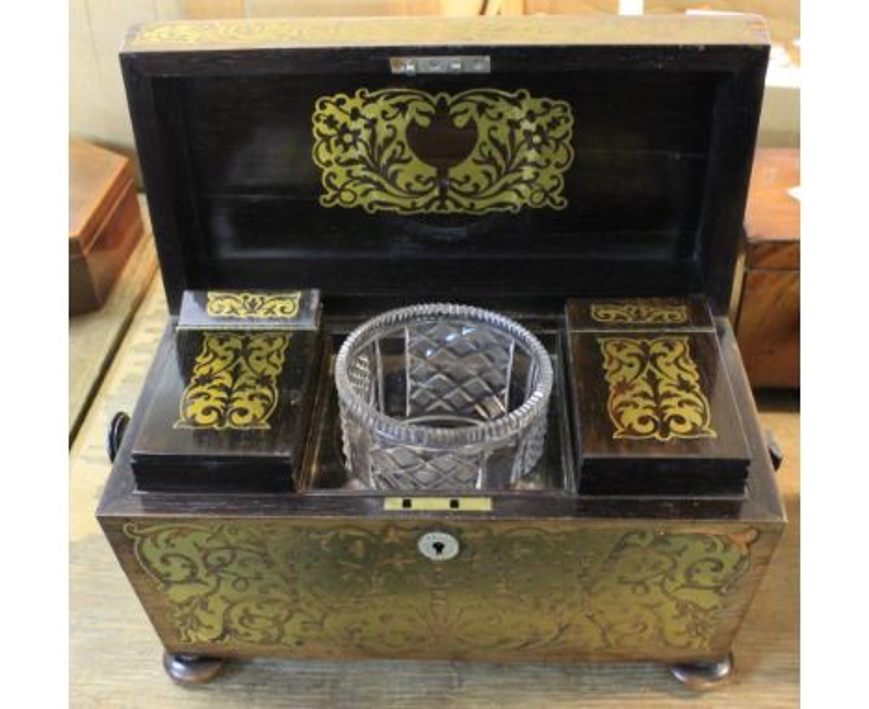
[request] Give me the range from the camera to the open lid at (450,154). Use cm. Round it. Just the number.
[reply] 77
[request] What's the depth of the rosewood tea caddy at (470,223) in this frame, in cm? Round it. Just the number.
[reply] 80
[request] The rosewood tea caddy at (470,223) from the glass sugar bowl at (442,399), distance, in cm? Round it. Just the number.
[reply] 10
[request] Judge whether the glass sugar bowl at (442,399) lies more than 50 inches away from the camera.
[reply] No
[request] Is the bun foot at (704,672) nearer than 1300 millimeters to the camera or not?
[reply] Yes
